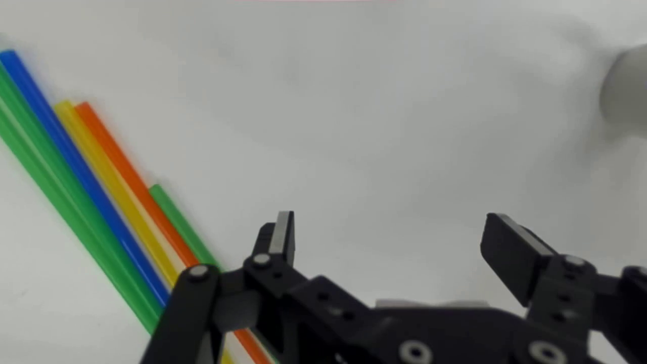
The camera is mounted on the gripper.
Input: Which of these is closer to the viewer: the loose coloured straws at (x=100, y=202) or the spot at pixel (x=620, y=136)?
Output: The loose coloured straws at (x=100, y=202) is nearer.
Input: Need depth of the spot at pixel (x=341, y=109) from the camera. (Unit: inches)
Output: Maybe 8.5 in.
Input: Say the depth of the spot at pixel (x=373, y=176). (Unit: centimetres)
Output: Approximately 23.5 cm.
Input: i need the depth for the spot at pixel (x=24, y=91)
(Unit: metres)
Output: I'd say 0.180 m.
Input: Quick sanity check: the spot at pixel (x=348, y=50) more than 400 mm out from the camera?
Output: no
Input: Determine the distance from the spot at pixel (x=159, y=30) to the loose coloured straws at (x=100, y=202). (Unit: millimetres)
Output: I get 105 mm.
